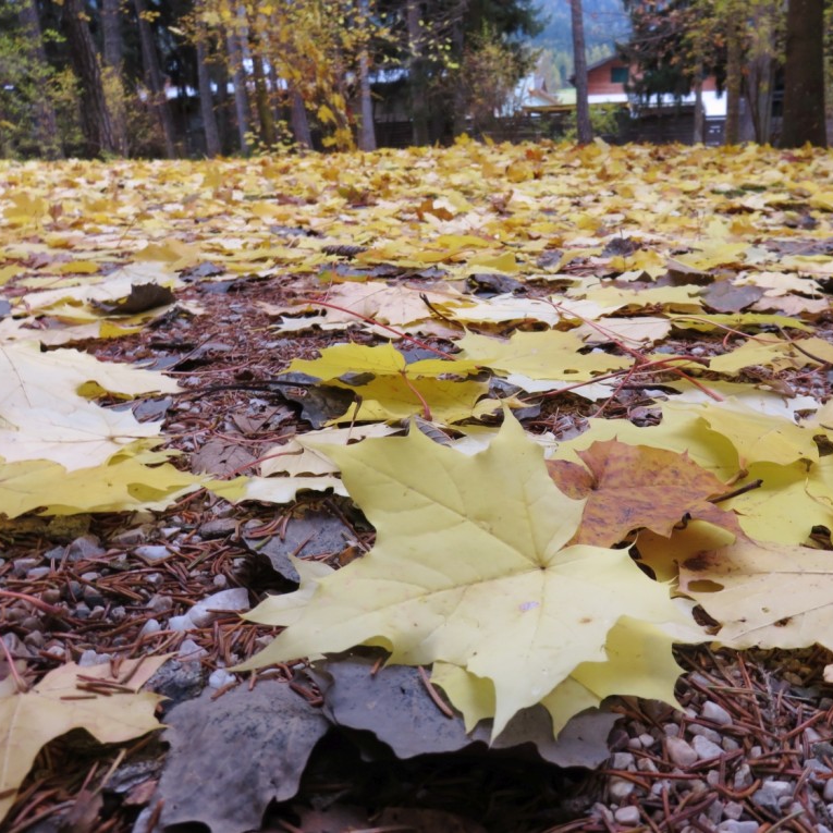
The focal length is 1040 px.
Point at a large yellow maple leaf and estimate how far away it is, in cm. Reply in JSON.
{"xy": [473, 572], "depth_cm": 33.4}
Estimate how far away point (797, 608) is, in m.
0.335
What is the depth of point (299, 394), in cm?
38.1
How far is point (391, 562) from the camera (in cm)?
33.4
